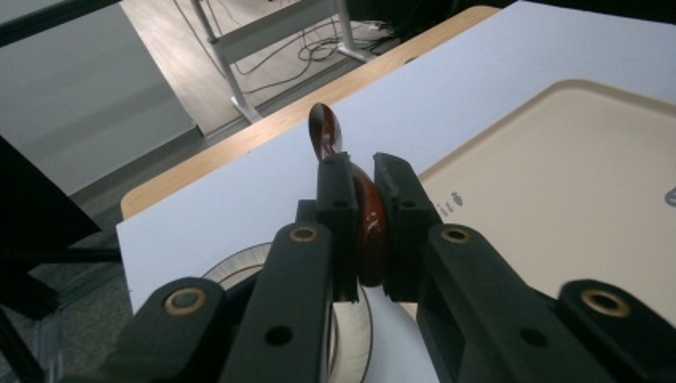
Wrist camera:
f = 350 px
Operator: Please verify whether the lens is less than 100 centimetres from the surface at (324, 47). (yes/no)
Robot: No.
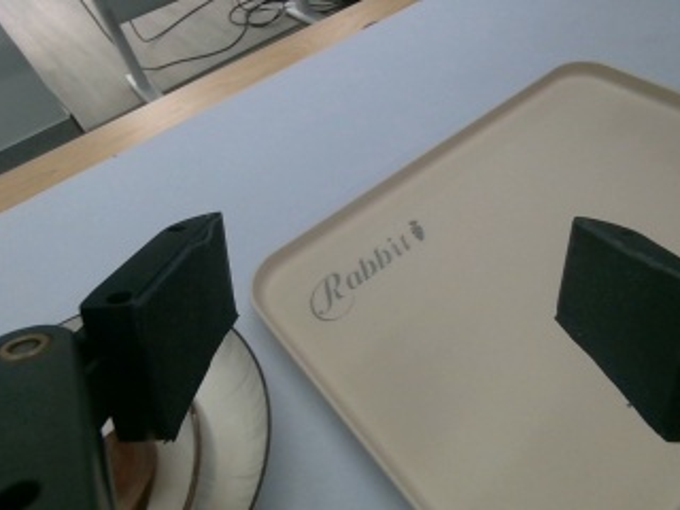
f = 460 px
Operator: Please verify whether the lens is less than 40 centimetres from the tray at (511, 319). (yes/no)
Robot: Yes.
